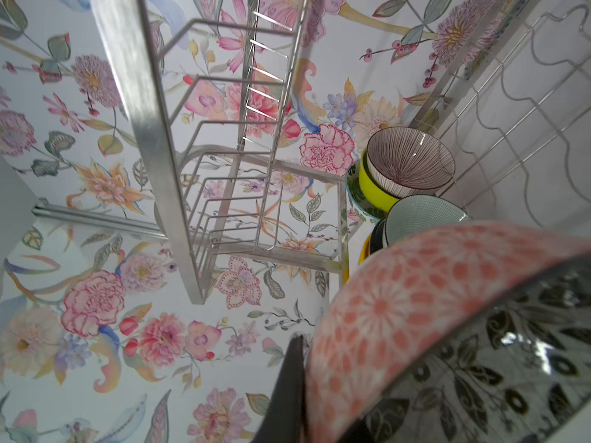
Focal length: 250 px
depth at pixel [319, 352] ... 0.069 m.
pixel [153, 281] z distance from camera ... 0.804 m.
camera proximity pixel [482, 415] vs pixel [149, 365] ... Pixel [482, 415].
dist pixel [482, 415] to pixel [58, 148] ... 0.885 m.
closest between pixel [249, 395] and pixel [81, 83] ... Pixel [81, 83].
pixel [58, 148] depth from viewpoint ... 0.639 m.
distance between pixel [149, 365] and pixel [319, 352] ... 0.812 m.
